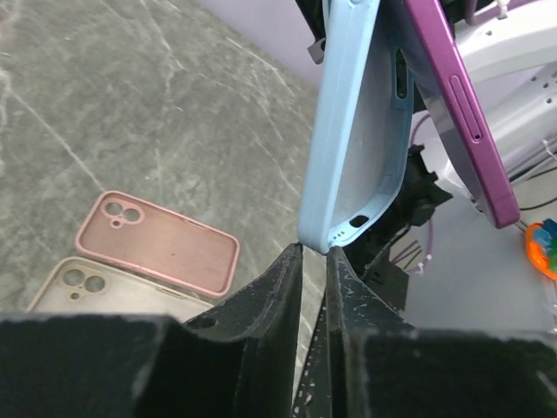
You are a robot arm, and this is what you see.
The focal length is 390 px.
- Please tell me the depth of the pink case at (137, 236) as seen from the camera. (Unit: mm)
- Close to 388 millimeters.
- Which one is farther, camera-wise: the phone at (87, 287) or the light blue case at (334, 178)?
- The phone is deeper.
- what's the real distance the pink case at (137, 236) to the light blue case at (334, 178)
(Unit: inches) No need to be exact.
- Just about 13 inches.
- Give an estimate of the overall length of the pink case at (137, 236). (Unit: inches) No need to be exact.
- Best guess, 6 inches.
